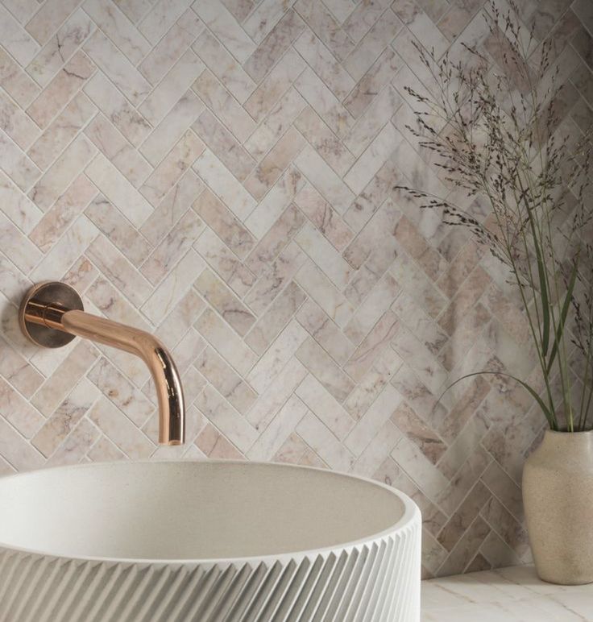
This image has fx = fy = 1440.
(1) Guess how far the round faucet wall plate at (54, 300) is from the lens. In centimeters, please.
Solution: Maybe 130.9 centimeters.
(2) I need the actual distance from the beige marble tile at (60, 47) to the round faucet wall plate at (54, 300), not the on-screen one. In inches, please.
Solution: It comes to 9.1 inches.
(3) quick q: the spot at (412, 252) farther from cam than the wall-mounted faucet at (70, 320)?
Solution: Yes
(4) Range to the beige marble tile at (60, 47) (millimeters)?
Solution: About 1320 millimeters from the camera.
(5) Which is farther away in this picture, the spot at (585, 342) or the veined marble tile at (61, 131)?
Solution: Looks like the spot at (585, 342).
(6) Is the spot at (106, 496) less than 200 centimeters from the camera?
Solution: Yes
